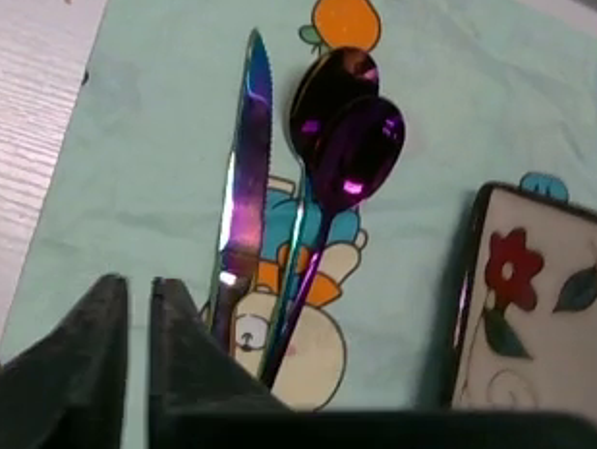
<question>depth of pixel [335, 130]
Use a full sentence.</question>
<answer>The range from the camera to pixel [335, 130] is 340 mm.</answer>
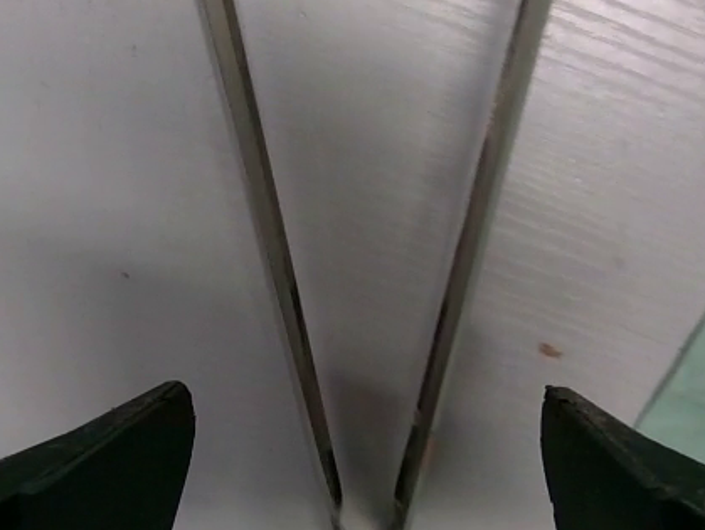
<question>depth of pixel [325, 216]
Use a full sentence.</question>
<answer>The range from the camera to pixel [325, 216] is 171 mm.</answer>
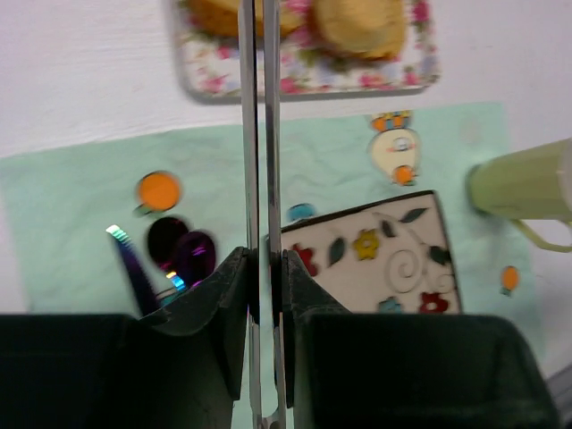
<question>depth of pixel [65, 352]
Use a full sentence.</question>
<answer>The range from the camera to pixel [65, 352] is 32 mm.</answer>
